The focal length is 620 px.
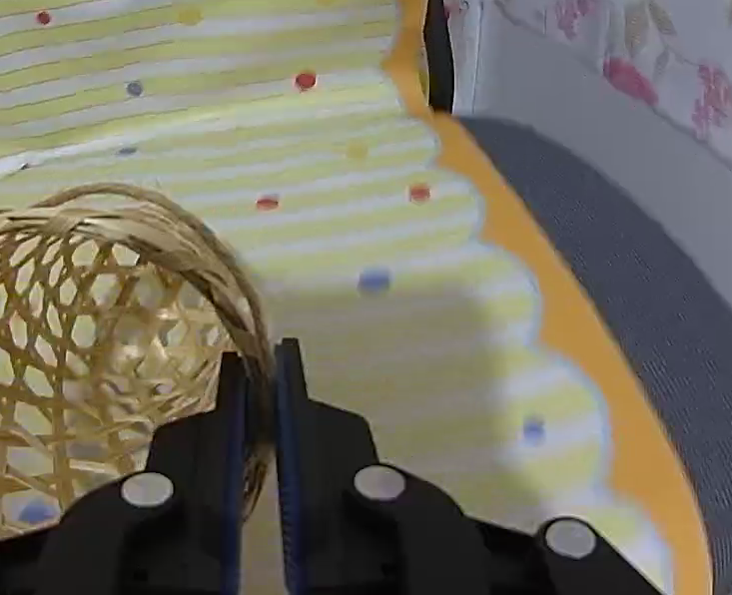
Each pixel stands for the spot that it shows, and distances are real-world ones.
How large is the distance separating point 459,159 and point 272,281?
141 millimetres

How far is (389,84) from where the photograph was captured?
0.435 meters

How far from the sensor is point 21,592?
64 mm

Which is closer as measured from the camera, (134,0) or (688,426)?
(688,426)

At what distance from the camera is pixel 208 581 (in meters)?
0.069

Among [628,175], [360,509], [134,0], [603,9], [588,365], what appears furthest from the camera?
[628,175]

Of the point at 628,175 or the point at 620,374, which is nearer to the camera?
the point at 620,374

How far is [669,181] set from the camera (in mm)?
531

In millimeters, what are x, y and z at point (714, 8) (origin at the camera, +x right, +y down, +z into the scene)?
(301, -220, 409)

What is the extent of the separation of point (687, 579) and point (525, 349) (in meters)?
0.115

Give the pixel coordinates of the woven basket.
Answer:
[53,356]

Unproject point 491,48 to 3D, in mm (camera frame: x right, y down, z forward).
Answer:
(166, -303, 715)

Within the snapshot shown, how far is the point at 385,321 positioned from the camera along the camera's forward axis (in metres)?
0.262

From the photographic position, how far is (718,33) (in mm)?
416

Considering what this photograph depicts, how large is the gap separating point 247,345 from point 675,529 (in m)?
0.167

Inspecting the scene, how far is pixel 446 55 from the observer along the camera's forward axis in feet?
1.376

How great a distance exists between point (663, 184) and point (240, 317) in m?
0.537

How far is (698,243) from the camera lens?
0.520 metres
